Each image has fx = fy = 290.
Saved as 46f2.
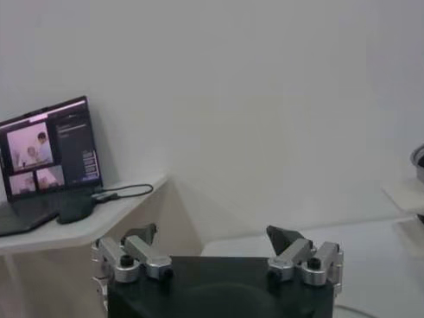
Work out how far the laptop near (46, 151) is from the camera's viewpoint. 79.5 cm
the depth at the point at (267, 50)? 64.6 cm
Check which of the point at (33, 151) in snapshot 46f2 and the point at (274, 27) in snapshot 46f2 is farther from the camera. the point at (33, 151) in snapshot 46f2
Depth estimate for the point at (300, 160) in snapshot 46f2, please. 67.8 cm
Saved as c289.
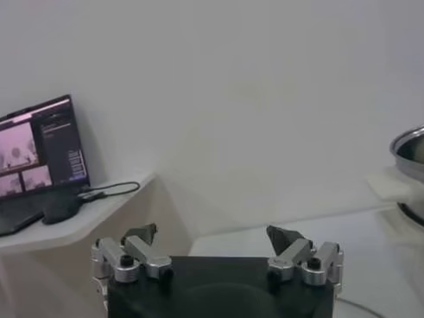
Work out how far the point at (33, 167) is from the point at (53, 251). 28.1 cm
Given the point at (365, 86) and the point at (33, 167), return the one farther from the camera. the point at (33, 167)
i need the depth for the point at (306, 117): 65.7 cm
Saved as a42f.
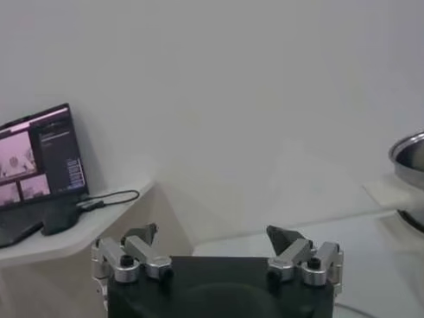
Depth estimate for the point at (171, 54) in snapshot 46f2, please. 69.5 cm
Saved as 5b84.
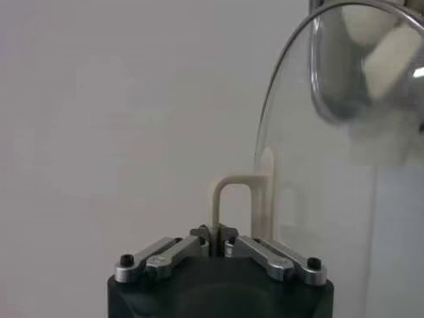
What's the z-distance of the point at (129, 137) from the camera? 59.7 cm
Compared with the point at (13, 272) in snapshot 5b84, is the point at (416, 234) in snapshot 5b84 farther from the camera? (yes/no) no
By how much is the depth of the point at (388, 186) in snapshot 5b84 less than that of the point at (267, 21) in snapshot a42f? 8.3 cm
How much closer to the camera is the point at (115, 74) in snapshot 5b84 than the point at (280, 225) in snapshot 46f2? 13.3 cm
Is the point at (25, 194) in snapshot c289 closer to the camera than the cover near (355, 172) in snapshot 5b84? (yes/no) no
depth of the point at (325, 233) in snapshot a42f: 64.3 cm
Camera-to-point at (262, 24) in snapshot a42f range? 63.1 cm
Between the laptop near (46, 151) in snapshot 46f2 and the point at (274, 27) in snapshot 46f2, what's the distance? 69.2 cm
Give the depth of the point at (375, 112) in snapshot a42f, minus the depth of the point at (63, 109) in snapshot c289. -11.7 cm
